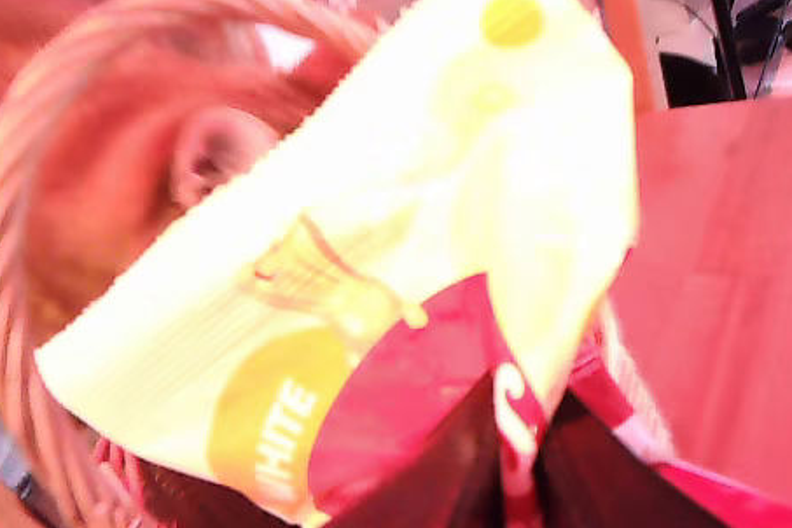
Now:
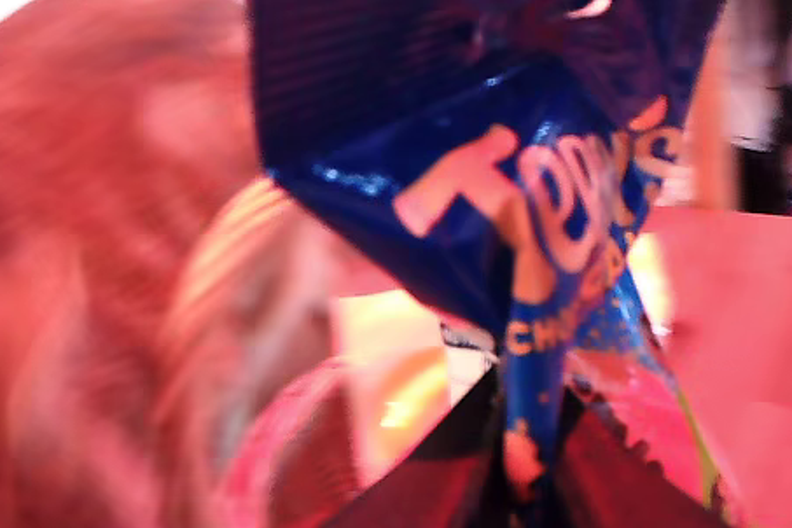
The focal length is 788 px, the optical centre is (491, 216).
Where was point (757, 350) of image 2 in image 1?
[690, 229]
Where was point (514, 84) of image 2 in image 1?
moved
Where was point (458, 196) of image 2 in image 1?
moved
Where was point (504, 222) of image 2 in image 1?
moved
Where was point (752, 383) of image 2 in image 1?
[686, 260]
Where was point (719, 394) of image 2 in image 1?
[653, 275]
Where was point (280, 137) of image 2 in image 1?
moved
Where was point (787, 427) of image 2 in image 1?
[721, 293]
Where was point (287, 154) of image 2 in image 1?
moved
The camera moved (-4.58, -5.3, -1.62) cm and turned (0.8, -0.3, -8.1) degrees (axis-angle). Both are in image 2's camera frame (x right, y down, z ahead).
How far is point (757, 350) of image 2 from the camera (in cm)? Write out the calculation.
In image 1: (690, 229)
Lens distortion: small
Without the rotation = (690, 229) rotated by (-0.8, 0.3, 8.1) degrees = (690, 268)
Shift in y = 268 - 350 = -82 px
Pixels from centre = 268 - 216 = 52 px
Depth = (focal length * move down - pixels from centre * move ahead) / shift = (788 * (-5.3) - 52 * (-1.62)) / (-82) = (-4176.4 - (-84.24)) / (-82) = -4092.16 / (-82) = 49.9 cm
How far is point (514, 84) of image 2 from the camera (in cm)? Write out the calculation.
In image 1: it moved, so can't triangulate
Depth by eye: about 9.5 cm
